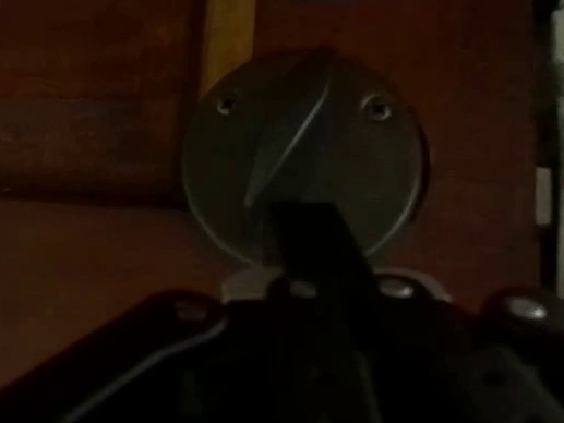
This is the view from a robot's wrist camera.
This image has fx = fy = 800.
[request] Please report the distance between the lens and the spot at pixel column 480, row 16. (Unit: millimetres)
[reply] 224 millimetres.
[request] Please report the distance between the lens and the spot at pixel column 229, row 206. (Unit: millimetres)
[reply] 205 millimetres.
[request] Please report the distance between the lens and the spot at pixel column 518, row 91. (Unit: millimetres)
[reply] 218 millimetres.
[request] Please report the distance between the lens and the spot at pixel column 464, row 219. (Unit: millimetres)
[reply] 212 millimetres.
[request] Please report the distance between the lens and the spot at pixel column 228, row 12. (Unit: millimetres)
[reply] 231 millimetres.
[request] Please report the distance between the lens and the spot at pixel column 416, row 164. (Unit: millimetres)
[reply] 207 millimetres.
